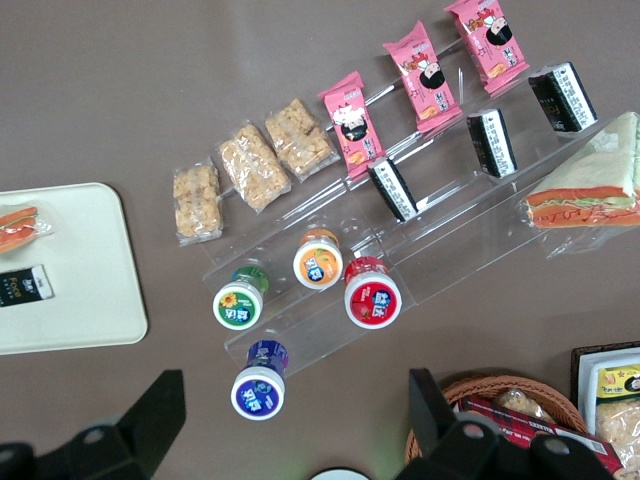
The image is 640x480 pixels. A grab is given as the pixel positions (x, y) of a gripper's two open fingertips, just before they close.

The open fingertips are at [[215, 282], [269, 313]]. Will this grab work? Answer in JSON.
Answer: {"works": true}

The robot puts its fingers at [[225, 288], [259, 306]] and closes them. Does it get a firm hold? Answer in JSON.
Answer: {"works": false, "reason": "too_narrow"}

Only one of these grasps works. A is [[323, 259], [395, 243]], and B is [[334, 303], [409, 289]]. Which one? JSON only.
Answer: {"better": "B", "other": "misses"}

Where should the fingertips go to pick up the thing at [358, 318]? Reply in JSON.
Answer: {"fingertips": [[335, 301], [405, 283]]}

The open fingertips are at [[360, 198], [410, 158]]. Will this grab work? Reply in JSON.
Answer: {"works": true}

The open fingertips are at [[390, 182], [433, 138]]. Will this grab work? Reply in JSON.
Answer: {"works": false, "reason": "finger_hits_object"}

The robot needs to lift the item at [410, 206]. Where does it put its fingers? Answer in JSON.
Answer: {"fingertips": [[372, 199], [409, 175]]}

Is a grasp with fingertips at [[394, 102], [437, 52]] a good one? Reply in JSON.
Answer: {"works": true}

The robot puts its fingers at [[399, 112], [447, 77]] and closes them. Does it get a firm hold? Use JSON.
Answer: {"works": true}

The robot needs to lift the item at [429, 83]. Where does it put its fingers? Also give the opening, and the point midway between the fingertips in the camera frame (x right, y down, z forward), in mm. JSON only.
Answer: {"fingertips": [[393, 108], [450, 70]], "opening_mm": 87, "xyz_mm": [129, -200, 510]}

